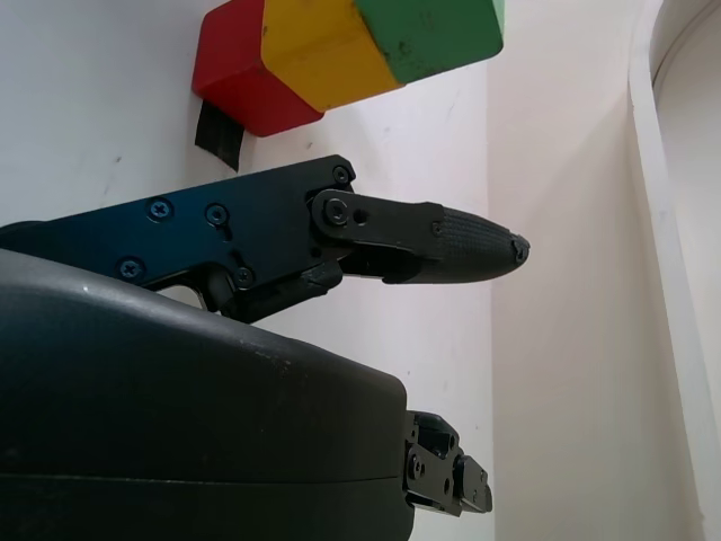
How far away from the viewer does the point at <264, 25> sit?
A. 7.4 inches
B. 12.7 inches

A.

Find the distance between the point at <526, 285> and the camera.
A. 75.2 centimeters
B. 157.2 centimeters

A.

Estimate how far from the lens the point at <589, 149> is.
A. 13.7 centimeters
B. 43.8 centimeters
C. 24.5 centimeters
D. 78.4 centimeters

D.

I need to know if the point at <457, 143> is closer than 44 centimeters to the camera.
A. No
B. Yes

A.

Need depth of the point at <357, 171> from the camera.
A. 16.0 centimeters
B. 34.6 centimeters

B.

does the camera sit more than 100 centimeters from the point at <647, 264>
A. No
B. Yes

A.

